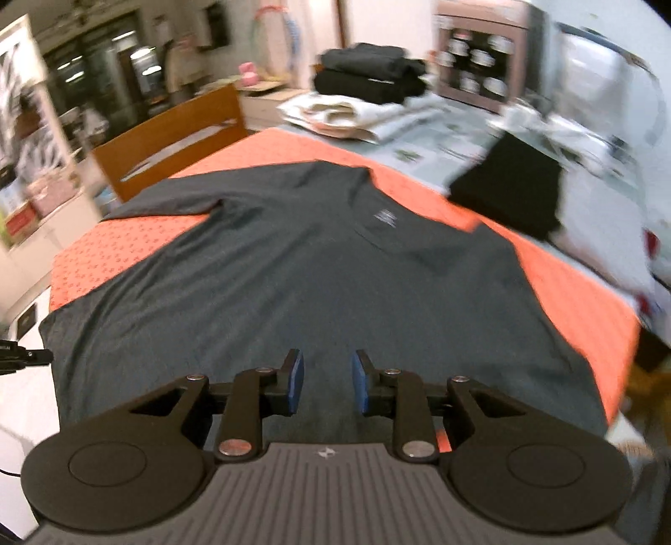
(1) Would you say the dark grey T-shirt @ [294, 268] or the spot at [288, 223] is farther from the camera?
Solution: the spot at [288, 223]
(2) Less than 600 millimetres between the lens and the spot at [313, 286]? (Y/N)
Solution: Y
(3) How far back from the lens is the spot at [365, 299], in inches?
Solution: roughly 12.1 inches
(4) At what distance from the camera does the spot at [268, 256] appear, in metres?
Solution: roughly 0.365 metres
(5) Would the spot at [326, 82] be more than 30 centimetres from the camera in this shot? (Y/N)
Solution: Y
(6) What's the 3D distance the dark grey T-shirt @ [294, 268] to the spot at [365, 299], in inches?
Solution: roughly 3.6 inches
